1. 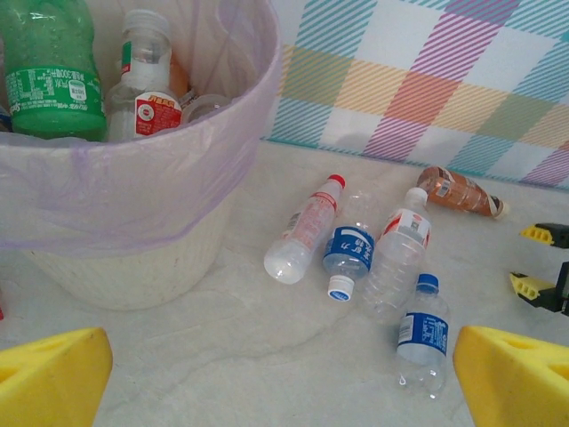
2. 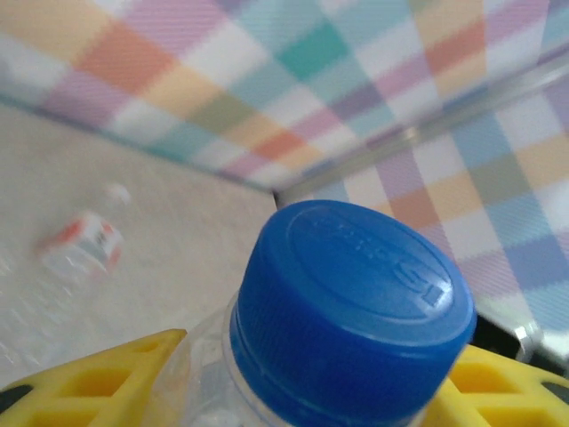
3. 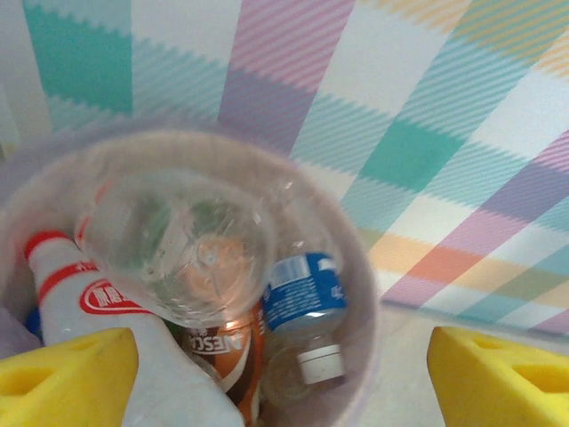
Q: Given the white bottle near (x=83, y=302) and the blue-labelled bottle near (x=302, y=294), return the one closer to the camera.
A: white bottle
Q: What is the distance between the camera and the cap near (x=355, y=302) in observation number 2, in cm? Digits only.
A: 5.3
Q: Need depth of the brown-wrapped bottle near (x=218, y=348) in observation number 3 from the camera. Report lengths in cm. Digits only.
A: 23.6
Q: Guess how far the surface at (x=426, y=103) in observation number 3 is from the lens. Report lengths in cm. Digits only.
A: 34.5
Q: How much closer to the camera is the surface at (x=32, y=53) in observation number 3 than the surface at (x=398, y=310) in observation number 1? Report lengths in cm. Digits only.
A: 15.3
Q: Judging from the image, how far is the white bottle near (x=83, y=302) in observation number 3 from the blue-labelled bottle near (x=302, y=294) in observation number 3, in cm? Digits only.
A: 13.8
